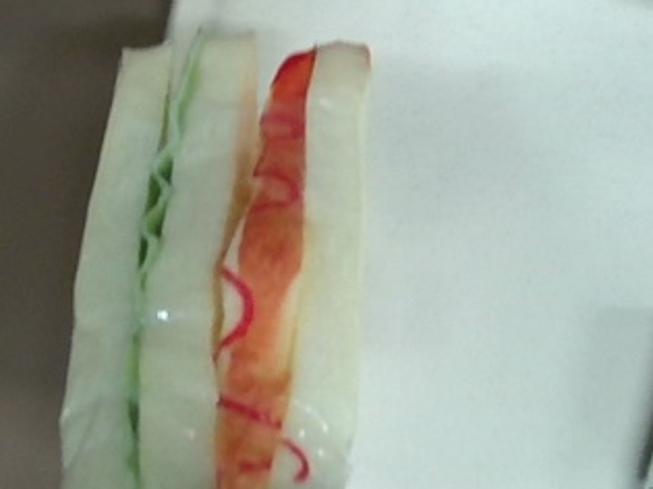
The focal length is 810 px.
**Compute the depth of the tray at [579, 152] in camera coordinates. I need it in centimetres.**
The depth is 24.9 cm.

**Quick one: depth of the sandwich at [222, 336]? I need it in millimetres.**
Looks like 129 mm.

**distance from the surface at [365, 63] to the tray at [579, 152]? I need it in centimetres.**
About 11.5 cm, straight-line.

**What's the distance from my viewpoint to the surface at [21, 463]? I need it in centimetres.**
It's about 28.1 cm away.

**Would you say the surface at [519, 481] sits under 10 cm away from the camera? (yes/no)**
No.

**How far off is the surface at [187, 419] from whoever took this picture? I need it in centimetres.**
12.3 cm or so.

